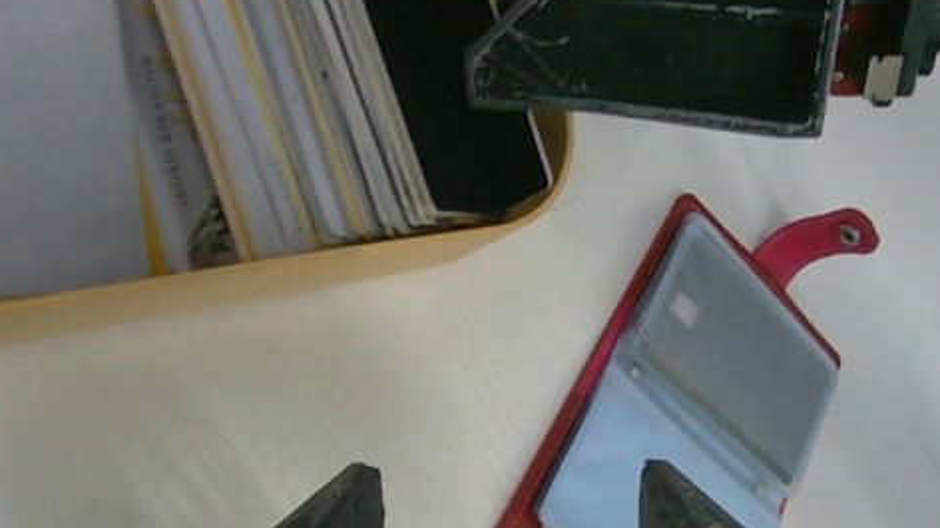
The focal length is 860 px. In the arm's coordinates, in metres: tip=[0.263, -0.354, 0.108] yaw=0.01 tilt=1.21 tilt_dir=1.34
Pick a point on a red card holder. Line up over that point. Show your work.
Red card holder: pixel (825, 236)
Spot straight below the gripper: (312, 521)
Offset right in the picture ~ 0.192 m
Offset up in the picture ~ 0.117 m
Picture right, in the arm's axes = (cos(yaw), sin(yaw)) = (cos(0.01), sin(0.01)) = (1.000, 0.010)
Picture up, in the arm's axes = (-sin(yaw), cos(yaw)) = (-0.010, 1.000)
Move = offset right * picture right + offset up * picture up = 0.192 * (1.000, 0.010) + 0.117 * (-0.010, 1.000) = (0.191, 0.119) m
Goal = tip + move = (0.263, -0.354) + (0.191, 0.119) = (0.454, -0.235) m
Length of the move = sqrt(0.191**2 + 0.119**2) = 0.225 m
Lined up before moving (within 0.02 m)? 0.225 >= 0.02, so no
